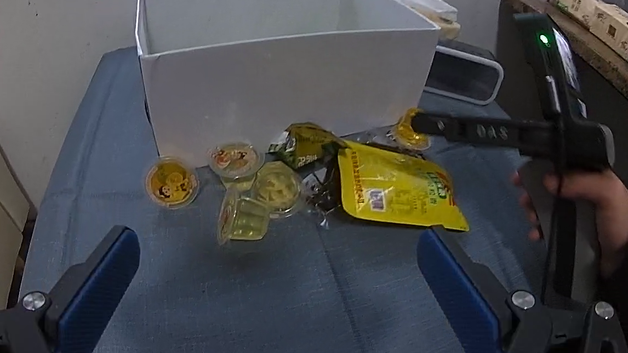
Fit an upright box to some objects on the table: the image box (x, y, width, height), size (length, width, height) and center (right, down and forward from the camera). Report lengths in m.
- green snack packet: [268, 123, 77, 46], [0.054, 0.049, 0.047], [-0.008, -0.025, 0.298] m

